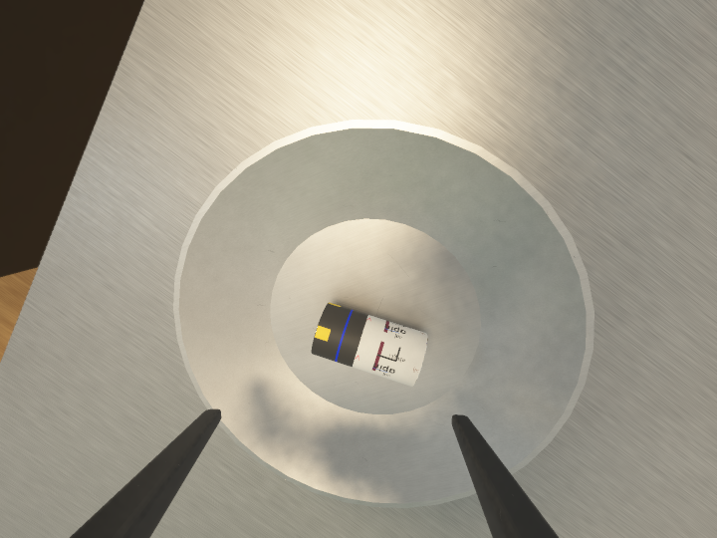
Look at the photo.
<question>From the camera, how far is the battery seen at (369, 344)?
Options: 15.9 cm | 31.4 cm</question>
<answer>15.9 cm</answer>
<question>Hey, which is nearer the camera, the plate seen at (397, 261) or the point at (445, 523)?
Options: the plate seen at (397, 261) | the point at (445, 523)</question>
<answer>the plate seen at (397, 261)</answer>
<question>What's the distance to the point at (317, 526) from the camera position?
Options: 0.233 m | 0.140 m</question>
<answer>0.233 m</answer>
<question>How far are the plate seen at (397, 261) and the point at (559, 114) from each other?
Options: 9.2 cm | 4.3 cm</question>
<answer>9.2 cm</answer>
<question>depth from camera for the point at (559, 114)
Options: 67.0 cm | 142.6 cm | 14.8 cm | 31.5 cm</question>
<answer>14.8 cm</answer>
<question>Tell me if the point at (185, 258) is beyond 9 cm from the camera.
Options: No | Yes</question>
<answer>Yes</answer>
